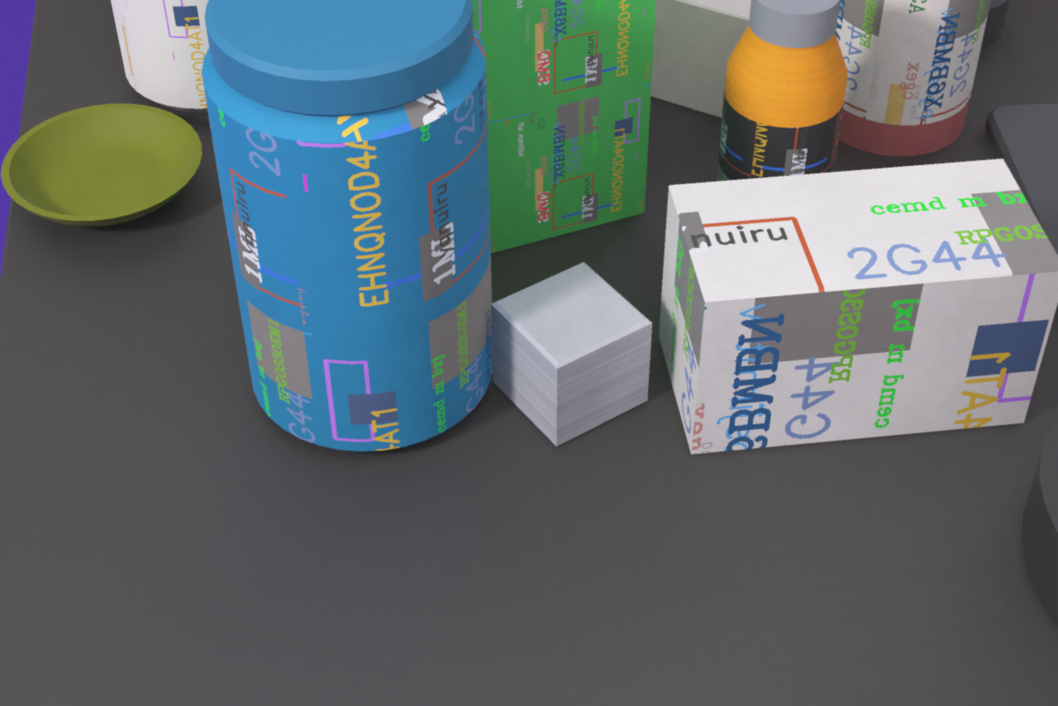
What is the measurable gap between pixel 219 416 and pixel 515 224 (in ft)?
0.438

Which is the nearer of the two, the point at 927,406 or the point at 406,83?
the point at 406,83

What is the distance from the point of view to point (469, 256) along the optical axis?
505mm

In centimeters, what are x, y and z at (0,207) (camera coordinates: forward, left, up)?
(166.5, 53.3, 14.6)

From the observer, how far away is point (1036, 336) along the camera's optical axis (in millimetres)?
524

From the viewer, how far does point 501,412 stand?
1.825ft

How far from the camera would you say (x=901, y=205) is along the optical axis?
1.735 feet

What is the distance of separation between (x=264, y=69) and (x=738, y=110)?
0.197 meters

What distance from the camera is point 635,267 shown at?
0.612 meters

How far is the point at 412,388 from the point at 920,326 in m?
0.160

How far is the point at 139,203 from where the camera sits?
63.5cm

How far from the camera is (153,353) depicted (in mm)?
579

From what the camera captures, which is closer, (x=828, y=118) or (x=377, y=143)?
(x=377, y=143)

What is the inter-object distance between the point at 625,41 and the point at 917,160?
150 millimetres

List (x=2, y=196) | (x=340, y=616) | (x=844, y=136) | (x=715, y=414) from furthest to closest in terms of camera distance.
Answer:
(x=2, y=196)
(x=844, y=136)
(x=715, y=414)
(x=340, y=616)

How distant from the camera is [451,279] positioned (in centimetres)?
50.3

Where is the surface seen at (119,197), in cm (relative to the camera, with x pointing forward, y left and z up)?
(63.8, 15.8, 6.0)
